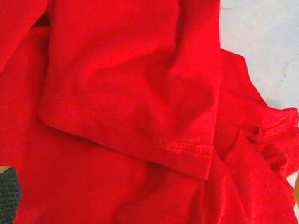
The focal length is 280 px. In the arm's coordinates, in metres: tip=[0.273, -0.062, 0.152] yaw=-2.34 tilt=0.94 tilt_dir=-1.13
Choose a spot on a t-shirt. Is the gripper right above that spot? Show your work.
T-shirt: pixel (123, 70)
Where the gripper would land: (92, 188)
Offset right in the picture ≈ 0.010 m
Offset up in the picture ≈ 0.071 m
Picture right, in the arm's axes = (cos(yaw), sin(yaw)) = (cos(-2.34), sin(-2.34)) = (-0.696, -0.718)
Picture up, in the arm's axes = (-sin(yaw), cos(yaw)) = (0.718, -0.696)
Move = offset right × picture right + offset up × picture up = 0.010 × (-0.696, -0.718) + 0.071 × (0.718, -0.696) = (0.044, -0.057) m
Target = tip + move = (0.273, -0.062) + (0.044, -0.057) = (0.317, -0.119) m
Distance to move = √(0.044² + (-0.057)²) = 0.072 m
Lined up (within 0.02 m)? 0.072 ≥ 0.02, so no
